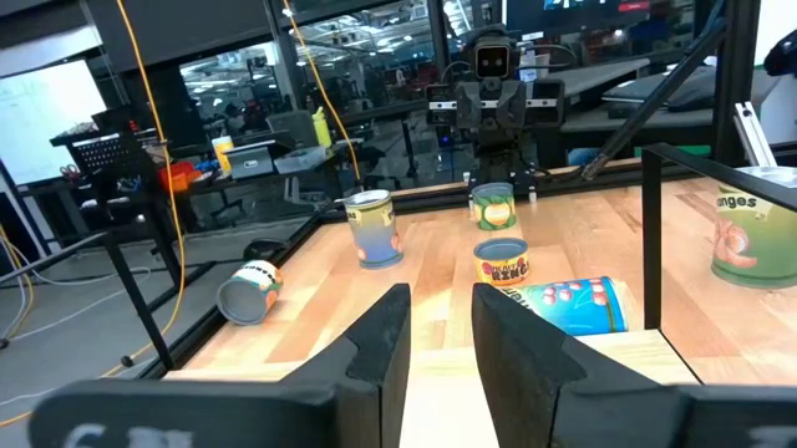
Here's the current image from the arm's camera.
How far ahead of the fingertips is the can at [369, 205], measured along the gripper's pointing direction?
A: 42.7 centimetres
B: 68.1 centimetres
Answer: A: 42.7 centimetres
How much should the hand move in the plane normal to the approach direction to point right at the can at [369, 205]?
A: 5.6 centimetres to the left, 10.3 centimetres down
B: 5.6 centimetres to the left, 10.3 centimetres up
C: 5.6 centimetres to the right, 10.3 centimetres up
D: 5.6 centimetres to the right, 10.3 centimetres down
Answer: A: 5.6 centimetres to the left, 10.3 centimetres down
